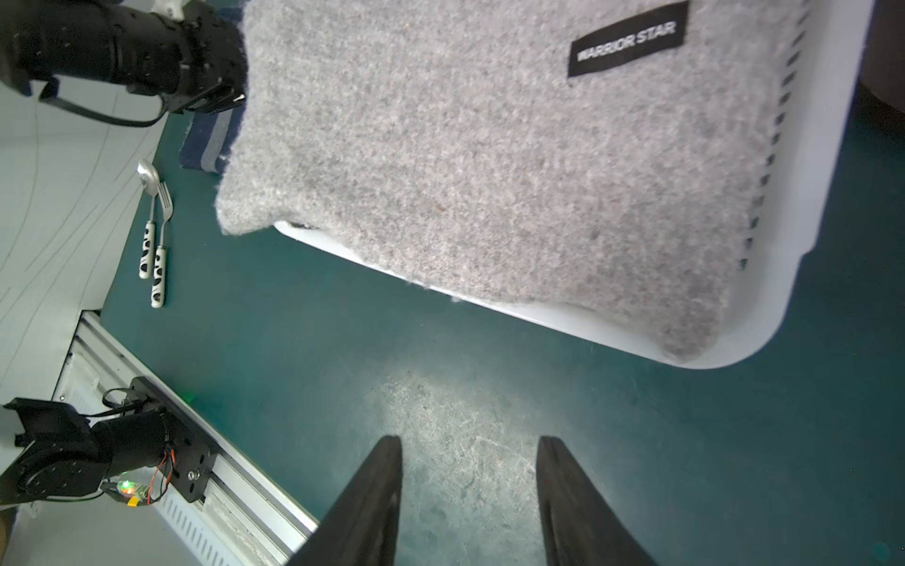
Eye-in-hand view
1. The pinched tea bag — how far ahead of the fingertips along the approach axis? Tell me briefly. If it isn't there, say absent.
absent
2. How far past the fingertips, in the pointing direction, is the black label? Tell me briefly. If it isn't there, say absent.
Looks like 0.110 metres.
